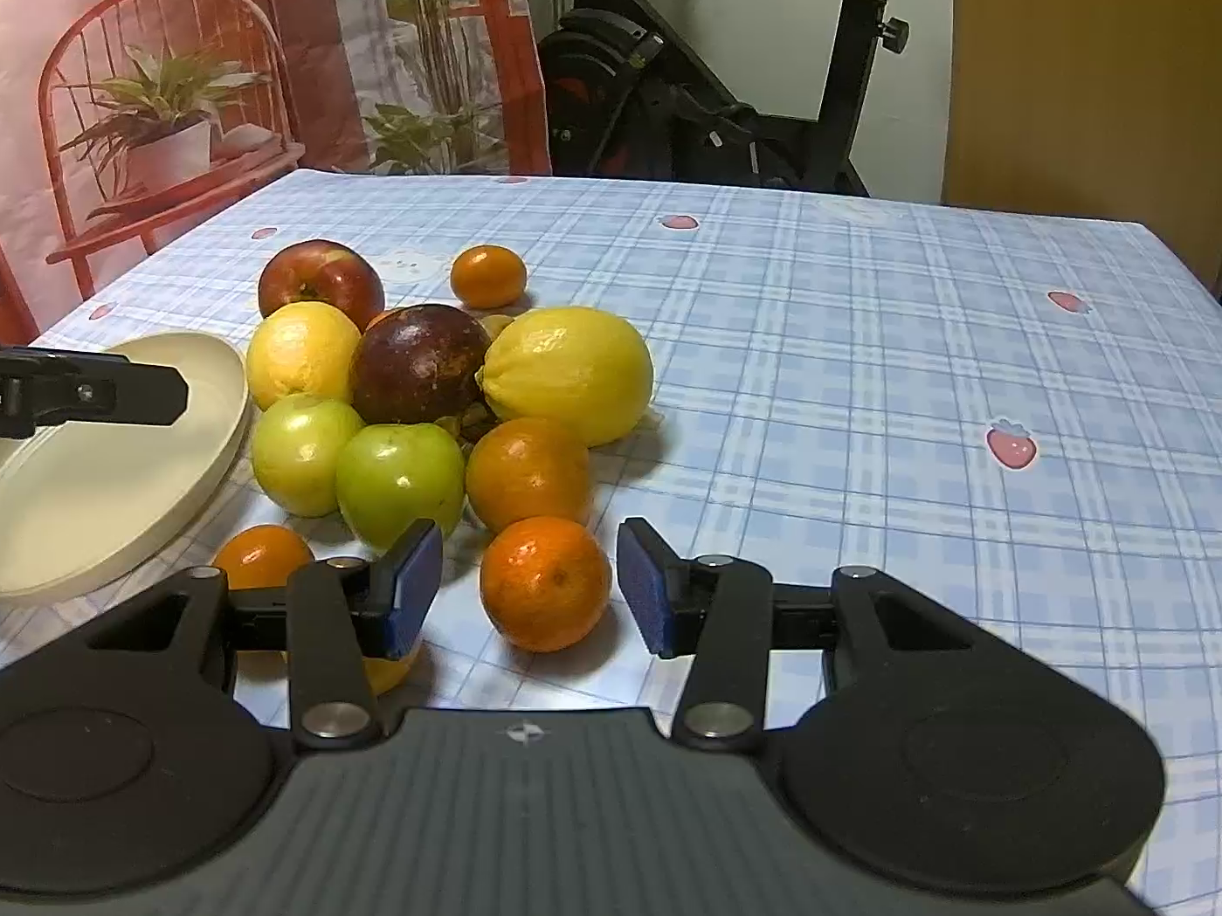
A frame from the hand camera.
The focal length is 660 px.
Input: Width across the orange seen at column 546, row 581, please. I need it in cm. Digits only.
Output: 3.9
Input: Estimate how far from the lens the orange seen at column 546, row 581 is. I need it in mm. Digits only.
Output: 179
